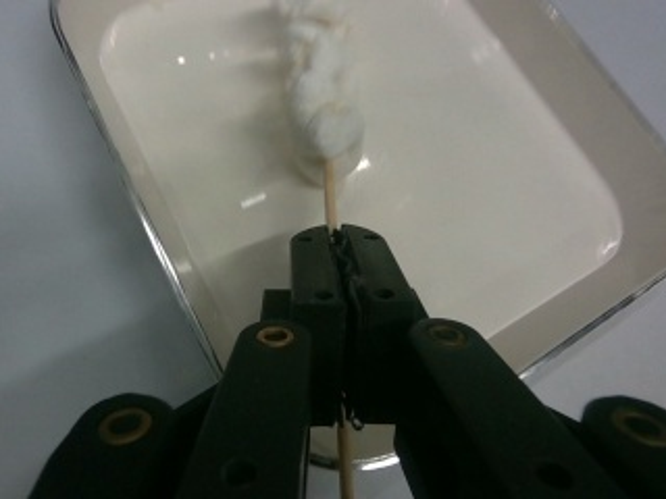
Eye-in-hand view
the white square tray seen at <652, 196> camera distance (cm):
15.0
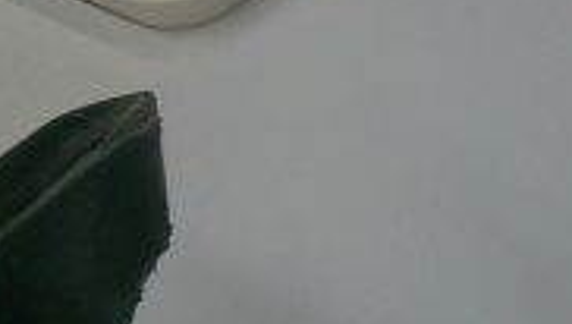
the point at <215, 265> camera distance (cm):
20.0
